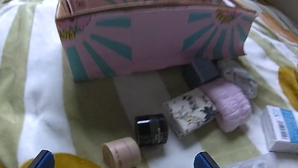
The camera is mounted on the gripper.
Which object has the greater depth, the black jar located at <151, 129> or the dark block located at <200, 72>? I think the dark block.
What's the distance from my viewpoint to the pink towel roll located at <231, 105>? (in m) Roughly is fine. Approximately 0.18 meters.
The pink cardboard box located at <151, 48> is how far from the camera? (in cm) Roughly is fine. Depth: 21 centimeters.
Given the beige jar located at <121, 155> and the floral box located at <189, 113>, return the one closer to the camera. The beige jar is closest.
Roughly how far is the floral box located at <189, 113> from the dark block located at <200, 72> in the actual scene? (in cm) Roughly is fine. Just about 7 centimeters.
